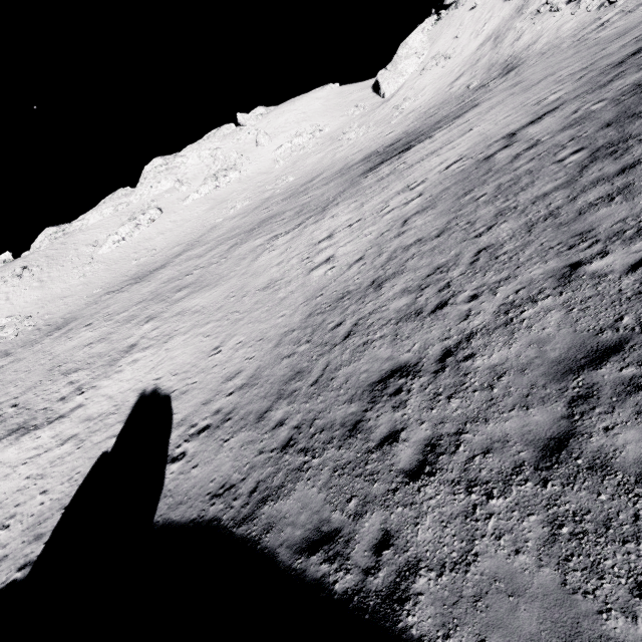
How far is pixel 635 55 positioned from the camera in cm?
1417

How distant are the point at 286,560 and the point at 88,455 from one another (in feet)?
45.3

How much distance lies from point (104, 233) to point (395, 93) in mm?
54871

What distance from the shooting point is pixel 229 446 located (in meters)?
10.6

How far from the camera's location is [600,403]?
4910 mm

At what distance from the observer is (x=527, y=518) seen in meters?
4.44

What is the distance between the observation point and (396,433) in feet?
22.7

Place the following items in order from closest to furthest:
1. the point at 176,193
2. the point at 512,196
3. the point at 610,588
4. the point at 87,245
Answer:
the point at 610,588
the point at 512,196
the point at 87,245
the point at 176,193

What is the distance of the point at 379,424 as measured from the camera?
7.42m

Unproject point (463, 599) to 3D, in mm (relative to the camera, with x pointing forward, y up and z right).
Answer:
(4234, -3672, 1886)

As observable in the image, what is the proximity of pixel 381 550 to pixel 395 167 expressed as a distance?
78.4ft

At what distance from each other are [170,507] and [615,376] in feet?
38.2

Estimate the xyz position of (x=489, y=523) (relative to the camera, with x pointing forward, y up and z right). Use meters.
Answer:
(4.69, -2.95, 2.45)

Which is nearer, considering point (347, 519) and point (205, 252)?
point (347, 519)

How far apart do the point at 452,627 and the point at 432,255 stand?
1002 cm

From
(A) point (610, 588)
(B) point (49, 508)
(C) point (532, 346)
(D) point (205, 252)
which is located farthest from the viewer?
(D) point (205, 252)

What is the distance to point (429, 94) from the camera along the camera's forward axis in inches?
1797

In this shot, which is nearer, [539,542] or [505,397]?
[539,542]

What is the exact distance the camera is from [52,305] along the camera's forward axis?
4175 centimetres

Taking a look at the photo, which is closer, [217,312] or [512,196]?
[512,196]

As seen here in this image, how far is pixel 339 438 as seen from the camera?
7.89 m

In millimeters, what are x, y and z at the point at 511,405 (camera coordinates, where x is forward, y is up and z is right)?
(5809, -1534, 3440)

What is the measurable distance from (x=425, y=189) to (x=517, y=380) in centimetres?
1334
